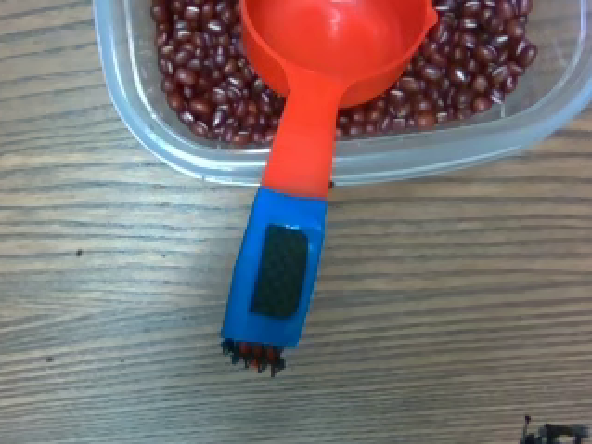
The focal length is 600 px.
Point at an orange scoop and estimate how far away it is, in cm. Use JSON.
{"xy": [338, 12], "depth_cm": 22.5}
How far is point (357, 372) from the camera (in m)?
0.268
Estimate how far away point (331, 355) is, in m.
0.268
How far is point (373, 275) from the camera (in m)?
0.263
